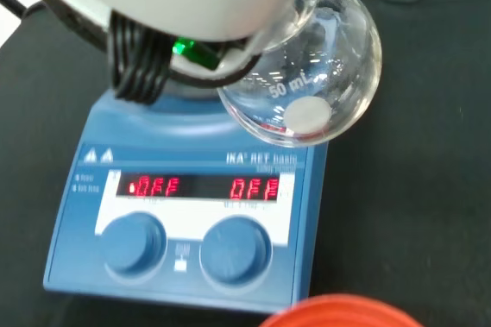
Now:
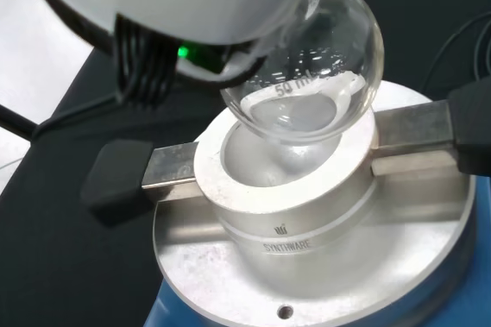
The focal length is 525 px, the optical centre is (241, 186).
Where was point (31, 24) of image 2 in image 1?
out of view
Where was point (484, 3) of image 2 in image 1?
out of view
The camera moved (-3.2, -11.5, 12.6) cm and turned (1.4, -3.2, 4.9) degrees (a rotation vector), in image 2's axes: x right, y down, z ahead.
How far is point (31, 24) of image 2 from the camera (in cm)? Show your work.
Match in image 1: out of view, so can't triangulate
Depth ≈ 235.0 cm
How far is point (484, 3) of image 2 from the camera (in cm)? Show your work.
Match in image 1: out of view, so can't triangulate
Depth ≈ 42.3 cm
